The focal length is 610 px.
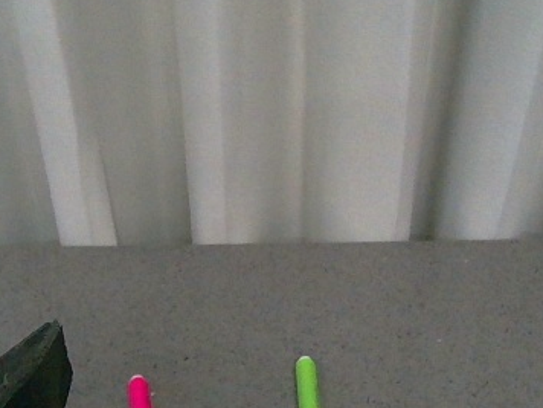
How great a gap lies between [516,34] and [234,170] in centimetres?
29.3

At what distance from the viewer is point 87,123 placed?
0.589 metres

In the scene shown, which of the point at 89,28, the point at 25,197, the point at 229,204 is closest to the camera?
the point at 89,28

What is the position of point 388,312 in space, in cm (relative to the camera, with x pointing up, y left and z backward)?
(-9.9, -10.6, -55.8)

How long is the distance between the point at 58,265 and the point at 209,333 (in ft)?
0.640

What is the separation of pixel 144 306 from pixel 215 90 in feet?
0.691

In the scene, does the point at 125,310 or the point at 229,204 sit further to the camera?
the point at 229,204

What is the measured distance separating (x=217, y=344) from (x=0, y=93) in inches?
13.44

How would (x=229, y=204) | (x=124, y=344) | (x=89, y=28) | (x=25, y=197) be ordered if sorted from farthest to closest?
(x=25, y=197), (x=229, y=204), (x=89, y=28), (x=124, y=344)

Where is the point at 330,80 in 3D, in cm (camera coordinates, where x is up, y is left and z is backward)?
(12.2, -5.7, -60.1)

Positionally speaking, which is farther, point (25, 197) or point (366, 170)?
point (25, 197)

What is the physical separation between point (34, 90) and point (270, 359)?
332 millimetres

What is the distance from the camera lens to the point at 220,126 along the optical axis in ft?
1.909

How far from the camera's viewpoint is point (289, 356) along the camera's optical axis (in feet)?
1.658

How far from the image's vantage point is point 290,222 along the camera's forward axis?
28.00 inches

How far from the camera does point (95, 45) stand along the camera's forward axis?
0.569 m

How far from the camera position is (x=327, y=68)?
0.595m

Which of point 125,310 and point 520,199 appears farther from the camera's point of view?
point 520,199

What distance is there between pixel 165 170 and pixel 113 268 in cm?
12.9

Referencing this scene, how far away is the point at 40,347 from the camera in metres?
0.090

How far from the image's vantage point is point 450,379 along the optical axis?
48.3cm

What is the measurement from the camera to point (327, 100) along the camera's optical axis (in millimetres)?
614

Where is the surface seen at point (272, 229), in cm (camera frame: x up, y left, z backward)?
(-3.0, 0.0, -69.5)
